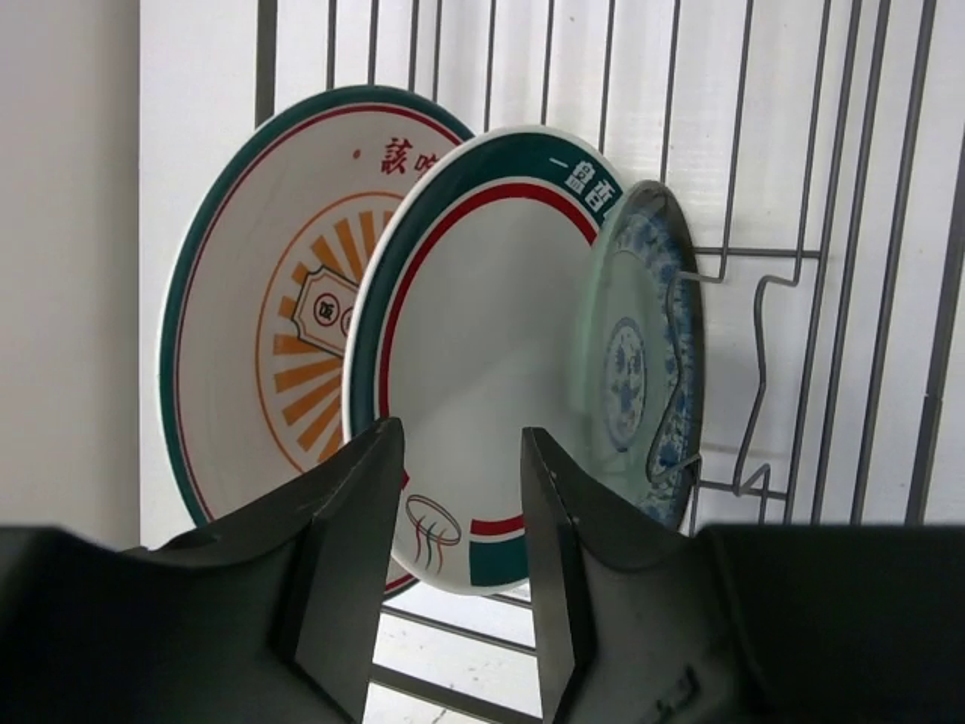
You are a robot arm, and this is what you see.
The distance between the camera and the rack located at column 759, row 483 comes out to 0.29 metres.
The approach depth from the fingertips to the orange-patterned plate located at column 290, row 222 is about 0.08 metres.
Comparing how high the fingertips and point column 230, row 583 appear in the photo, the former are higher.
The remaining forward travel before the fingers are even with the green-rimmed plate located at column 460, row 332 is 0.07 metres.
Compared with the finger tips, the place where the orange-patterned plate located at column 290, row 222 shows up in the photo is higher.
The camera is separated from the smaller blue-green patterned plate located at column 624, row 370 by 0.23 metres.
